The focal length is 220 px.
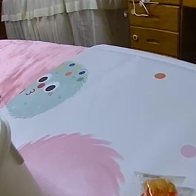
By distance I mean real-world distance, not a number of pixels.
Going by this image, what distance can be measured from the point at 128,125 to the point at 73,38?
1.418 meters

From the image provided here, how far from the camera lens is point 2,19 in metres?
2.123

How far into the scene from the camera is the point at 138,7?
3.704 ft

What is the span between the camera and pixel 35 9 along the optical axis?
1.617 meters

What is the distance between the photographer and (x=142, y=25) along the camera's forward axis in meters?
1.185

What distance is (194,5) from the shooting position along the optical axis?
913mm

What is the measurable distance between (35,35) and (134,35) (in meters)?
0.911

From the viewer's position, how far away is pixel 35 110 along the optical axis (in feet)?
0.785

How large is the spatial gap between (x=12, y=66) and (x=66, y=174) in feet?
2.197

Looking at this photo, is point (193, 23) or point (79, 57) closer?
point (79, 57)

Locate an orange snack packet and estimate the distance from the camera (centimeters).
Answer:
(159,193), 10.6 centimeters

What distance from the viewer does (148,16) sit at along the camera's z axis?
112.8 cm

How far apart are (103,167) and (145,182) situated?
42 millimetres

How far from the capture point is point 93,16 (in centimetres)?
127.3

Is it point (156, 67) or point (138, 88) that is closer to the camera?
point (138, 88)

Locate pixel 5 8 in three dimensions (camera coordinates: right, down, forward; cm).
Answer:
(-101.0, -98.2, 199.6)

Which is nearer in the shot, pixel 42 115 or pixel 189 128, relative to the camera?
pixel 189 128

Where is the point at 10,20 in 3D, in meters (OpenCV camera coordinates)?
(-0.920, -0.833, 1.996)
